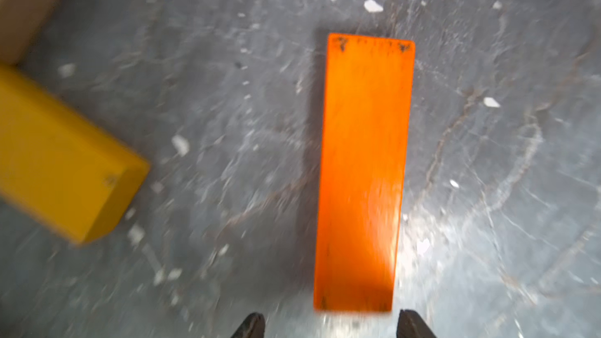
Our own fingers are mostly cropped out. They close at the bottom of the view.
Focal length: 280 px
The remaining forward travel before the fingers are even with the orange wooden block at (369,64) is three centimetres.
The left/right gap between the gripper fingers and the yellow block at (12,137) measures ten centimetres left.
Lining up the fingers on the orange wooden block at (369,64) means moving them one centimetre right and eight centimetres up.
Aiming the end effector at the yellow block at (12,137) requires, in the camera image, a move up.
